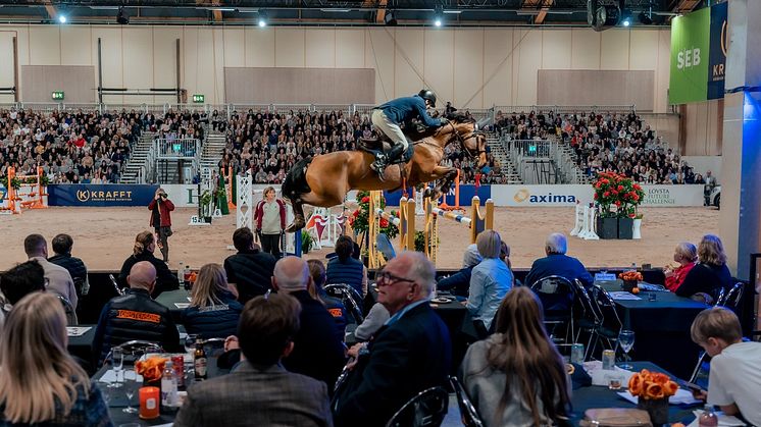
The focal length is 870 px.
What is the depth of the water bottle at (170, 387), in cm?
382.8
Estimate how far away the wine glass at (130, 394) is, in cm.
403.1
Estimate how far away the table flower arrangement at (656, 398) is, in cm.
369.7
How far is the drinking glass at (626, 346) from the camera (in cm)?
482.4
